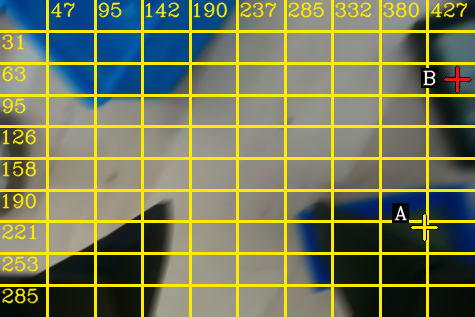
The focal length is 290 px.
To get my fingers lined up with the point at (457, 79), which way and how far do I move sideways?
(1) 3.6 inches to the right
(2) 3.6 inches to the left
1

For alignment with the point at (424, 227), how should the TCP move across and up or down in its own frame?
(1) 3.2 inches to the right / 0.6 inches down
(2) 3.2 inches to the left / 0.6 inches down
1

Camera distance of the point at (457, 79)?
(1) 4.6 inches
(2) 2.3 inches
1

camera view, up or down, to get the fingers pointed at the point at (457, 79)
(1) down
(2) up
2

